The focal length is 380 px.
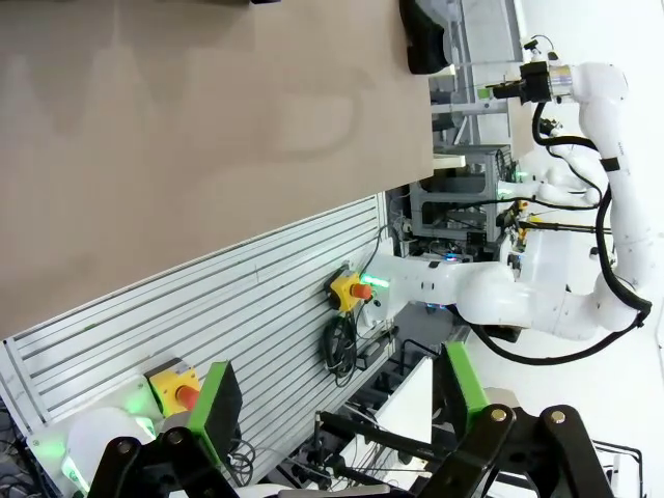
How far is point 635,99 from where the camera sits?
8.486 feet

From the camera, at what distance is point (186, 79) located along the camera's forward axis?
1.373 ft

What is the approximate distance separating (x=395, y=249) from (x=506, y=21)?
8.843ft

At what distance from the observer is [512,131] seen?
2.117 meters

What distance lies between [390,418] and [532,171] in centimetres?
273.6

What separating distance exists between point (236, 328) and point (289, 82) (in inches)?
18.33

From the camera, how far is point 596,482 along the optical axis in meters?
0.069

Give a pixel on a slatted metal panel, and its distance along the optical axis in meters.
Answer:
(209,301), 0.658 meters

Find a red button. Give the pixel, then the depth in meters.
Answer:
(363, 292), 0.894 meters

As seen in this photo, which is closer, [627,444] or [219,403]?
[219,403]

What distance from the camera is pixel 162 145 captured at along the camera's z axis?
1.346 ft

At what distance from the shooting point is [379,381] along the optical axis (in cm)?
270.6

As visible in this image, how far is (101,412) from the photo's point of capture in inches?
18.47

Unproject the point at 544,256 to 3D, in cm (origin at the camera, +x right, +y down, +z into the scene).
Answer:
(153.6, 1.7, 248.0)

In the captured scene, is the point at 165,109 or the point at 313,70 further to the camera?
the point at 313,70

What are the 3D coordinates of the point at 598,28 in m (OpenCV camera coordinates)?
(2.588, -2.217, 2.556)

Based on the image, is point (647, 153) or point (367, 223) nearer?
point (367, 223)

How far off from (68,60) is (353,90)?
1.773ft

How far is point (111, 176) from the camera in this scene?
0.364m
